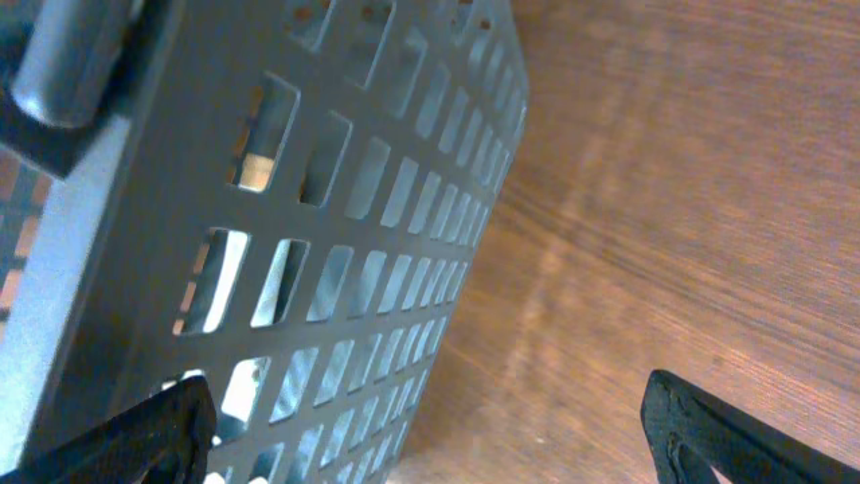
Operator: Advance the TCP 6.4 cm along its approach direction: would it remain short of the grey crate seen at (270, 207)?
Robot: No.
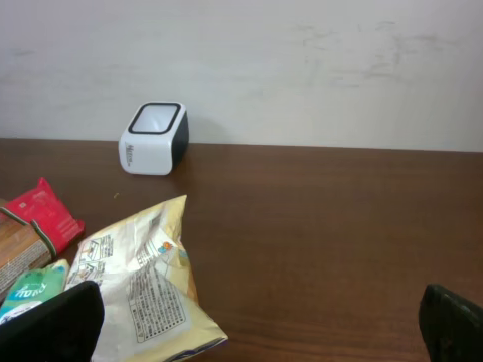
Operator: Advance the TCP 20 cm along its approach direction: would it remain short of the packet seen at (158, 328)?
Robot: No.
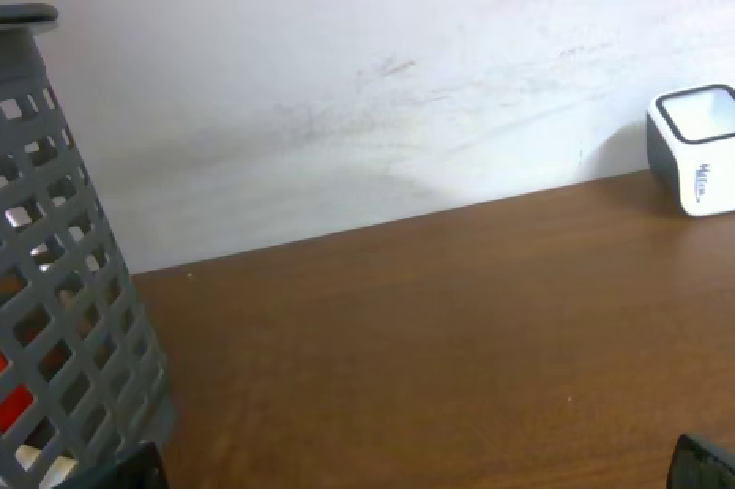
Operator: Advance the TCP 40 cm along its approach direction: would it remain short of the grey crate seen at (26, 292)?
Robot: No.
